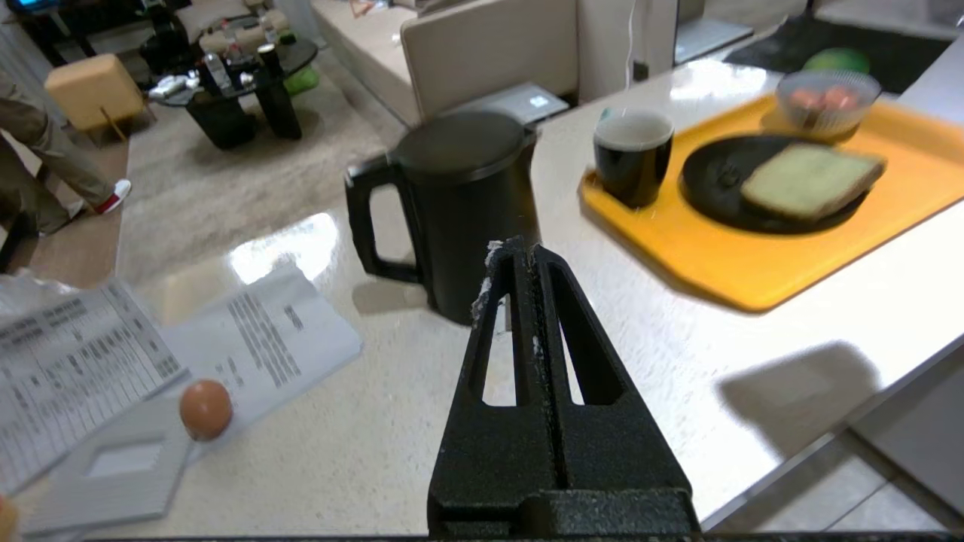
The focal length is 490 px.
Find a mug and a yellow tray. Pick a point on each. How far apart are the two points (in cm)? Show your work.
Mug: at (634, 130), depth ≈ 60.7 cm
Yellow tray: at (751, 268), depth ≈ 52.7 cm
Difference across the image ≈ 20.2 cm
Depth difference = 60.7 - 52.7 = 8.0 cm
Straight-line distance = √(difference across the image² + depth difference²) = √(20.2² + 8.0²) = 21.7 cm
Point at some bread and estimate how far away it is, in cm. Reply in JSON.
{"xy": [815, 178], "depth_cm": 55.7}
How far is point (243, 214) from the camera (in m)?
2.31
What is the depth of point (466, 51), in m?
2.07
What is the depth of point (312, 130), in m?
2.88
